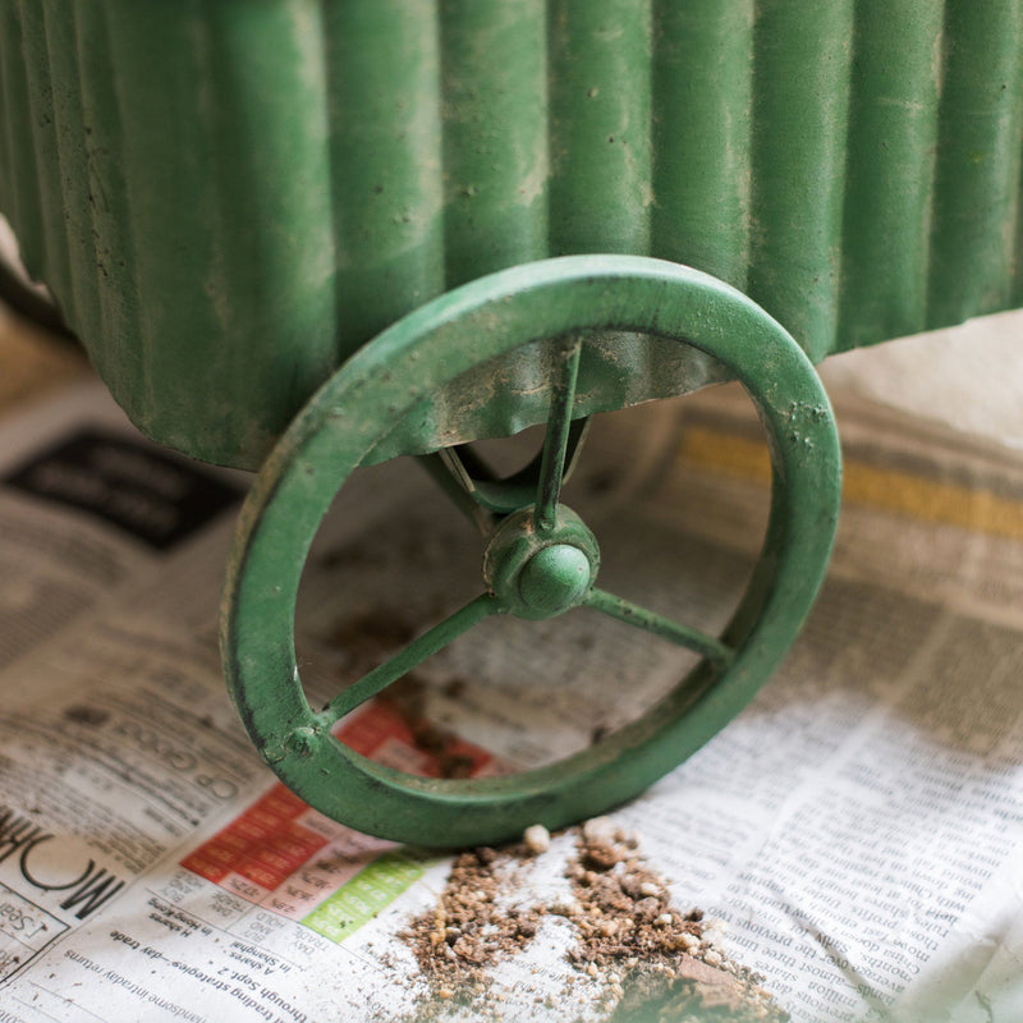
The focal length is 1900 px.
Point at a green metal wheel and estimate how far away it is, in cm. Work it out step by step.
Position in the image: (523, 542)
Endpoints: (267, 762), (779, 327)
Apparent size = sqrt((779 - 267)^2 + (762 - 327)^2) = 672 px
True size: about 12.1 cm
Distance = focal length * true size / apparent size = 1900 * 12.1 / 672 = 34.2 cm
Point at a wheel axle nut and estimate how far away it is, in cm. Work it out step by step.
Position in the image: (554, 578)
Endpoints: (523, 602), (583, 553)
Apparent size = sqrt((583 - 523)^2 + (602 - 553)^2) = 77 px
True size: about 1.4 cm
Distance = focal length * true size / apparent size = 1900 * 1.4 / 77 = 34.5 cm
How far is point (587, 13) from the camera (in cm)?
31.4
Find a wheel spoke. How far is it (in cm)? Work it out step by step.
Position in the image: (556, 432)
Endpoints: (541, 530), (574, 338)
Apparent size = sqrt((574 - 541)^2 + (530 - 338)^2) = 195 px
True size: about 3.4 cm
Distance = focal length * true size / apparent size = 1900 * 3.4 / 195 = 33.1 cm
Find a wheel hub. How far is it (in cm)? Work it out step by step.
Position in the image: (541, 563)
Endpoints: (486, 581), (596, 545)
Apparent size = sqrt((596 - 486)^2 + (581 - 545)^2) = 116 px
True size: about 2.1 cm
Distance = focal length * true size / apparent size = 1900 * 2.1 / 116 = 34.4 cm
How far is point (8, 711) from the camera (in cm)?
41.7
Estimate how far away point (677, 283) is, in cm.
32.4
